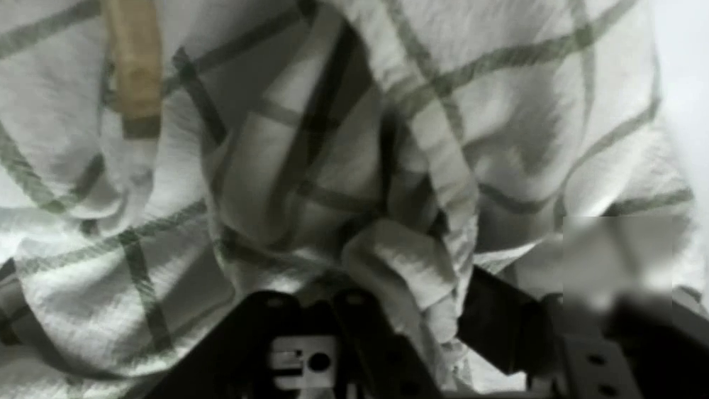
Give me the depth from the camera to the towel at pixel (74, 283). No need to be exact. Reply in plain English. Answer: The camera is separated from the towel at pixel (74, 283) by 0.14 metres.
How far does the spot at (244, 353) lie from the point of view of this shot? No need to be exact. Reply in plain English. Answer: From where the picture was taken, the spot at (244, 353) is about 0.11 metres away.
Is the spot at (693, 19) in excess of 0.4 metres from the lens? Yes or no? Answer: No
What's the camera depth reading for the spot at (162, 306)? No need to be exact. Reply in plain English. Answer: In this image, the depth of the spot at (162, 306) is roughly 0.15 metres.
